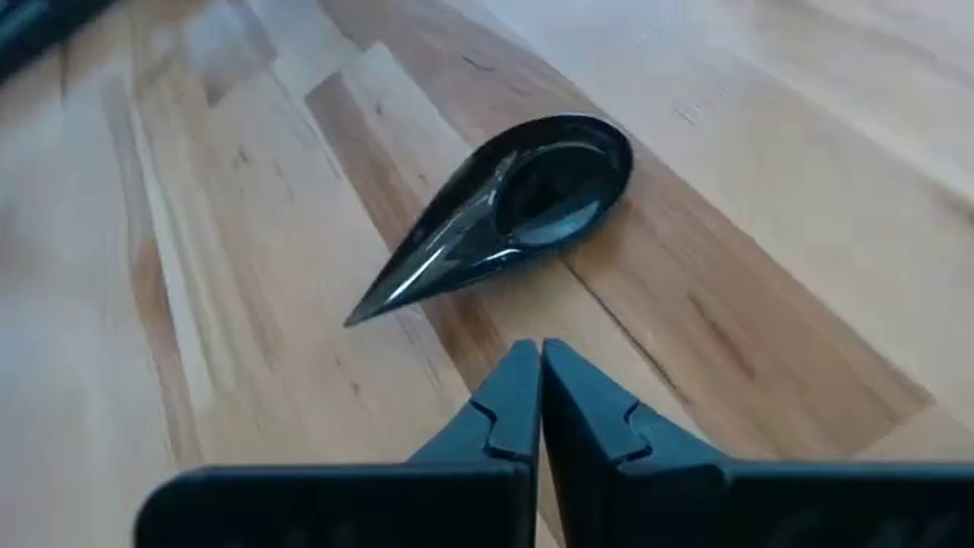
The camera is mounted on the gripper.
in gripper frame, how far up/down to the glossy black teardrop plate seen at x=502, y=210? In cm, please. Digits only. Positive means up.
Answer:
2.1
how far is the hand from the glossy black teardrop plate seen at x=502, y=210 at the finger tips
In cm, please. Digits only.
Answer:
5.8
